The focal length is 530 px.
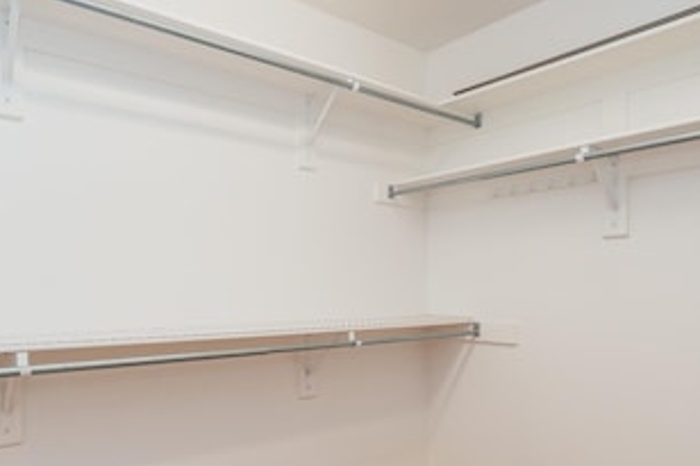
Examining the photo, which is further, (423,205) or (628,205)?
(423,205)

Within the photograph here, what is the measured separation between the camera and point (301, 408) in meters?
2.20

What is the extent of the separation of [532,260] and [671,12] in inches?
39.5

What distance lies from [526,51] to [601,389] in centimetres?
146

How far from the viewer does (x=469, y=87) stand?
269cm

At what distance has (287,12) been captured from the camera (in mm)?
2323

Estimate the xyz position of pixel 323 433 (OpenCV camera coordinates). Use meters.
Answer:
(-0.13, 0.89, 2.27)

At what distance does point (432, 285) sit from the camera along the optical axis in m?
2.80

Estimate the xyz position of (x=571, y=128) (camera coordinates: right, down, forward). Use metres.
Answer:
(0.89, -0.41, 2.37)

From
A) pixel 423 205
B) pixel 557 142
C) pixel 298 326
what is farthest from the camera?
pixel 423 205

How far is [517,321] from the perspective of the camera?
2439mm

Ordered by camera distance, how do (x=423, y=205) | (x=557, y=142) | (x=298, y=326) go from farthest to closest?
(x=423, y=205) → (x=557, y=142) → (x=298, y=326)

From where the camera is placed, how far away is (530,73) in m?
2.20

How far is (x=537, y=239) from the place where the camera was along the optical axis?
7.92 feet

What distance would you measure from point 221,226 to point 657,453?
1804mm

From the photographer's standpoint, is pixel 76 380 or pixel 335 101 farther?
pixel 335 101

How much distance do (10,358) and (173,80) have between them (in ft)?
3.59

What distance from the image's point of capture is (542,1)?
2.48 meters

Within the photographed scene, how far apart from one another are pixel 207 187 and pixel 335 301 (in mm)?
776

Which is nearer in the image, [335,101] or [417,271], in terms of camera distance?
[335,101]

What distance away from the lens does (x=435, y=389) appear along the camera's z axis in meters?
2.74

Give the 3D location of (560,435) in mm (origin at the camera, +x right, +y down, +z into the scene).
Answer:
(855, 854, 2250)

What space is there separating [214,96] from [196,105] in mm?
87
